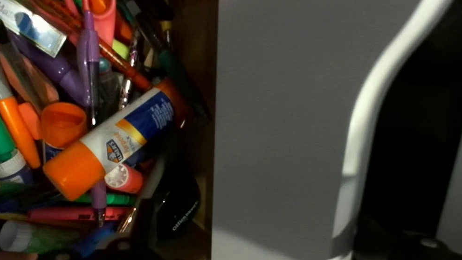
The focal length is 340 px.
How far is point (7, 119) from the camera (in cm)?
22.3
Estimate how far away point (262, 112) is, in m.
0.164
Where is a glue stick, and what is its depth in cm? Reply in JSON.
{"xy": [94, 154], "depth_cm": 19.9}
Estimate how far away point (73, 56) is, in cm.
22.5
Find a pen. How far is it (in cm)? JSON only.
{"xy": [7, 105], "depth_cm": 22.1}
